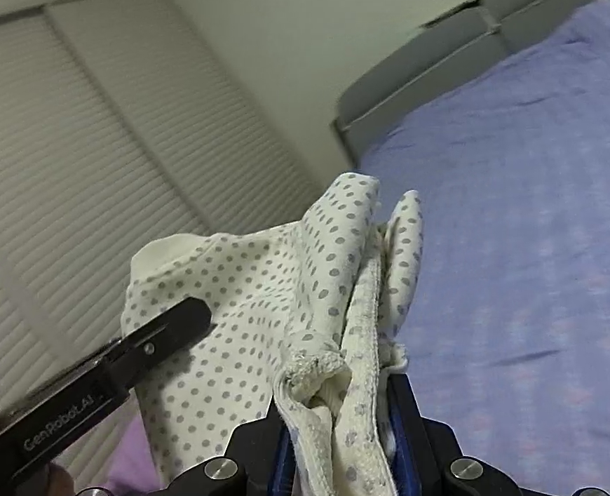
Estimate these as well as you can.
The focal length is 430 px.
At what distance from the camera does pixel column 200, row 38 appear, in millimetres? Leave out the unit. 2286
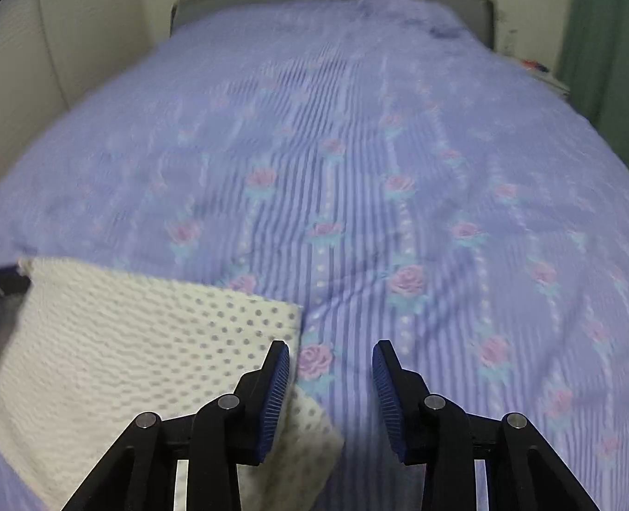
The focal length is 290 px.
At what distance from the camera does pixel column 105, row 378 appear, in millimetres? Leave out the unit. 128
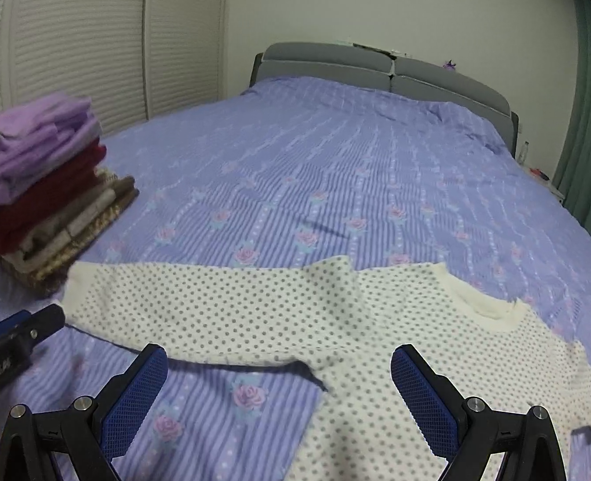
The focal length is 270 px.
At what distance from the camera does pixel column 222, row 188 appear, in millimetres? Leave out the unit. 337
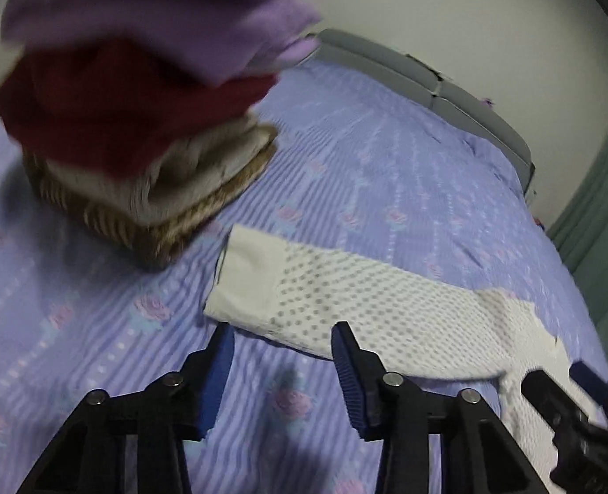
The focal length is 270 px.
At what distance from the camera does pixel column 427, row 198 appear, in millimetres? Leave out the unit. 360
